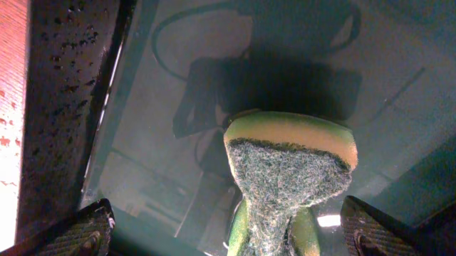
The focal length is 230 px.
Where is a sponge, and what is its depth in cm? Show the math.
Location: (292, 149)
Edge pixels: (237, 183), (348, 183)
Size in the image = 348 - 237 = 111 px
Physical size ~ 4.4 cm
Depth = focal length * physical size / size in the image = 230 * 4.4 / 111 = 9.1 cm
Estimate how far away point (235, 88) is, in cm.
10.8
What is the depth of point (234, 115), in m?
0.114
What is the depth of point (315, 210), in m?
0.132
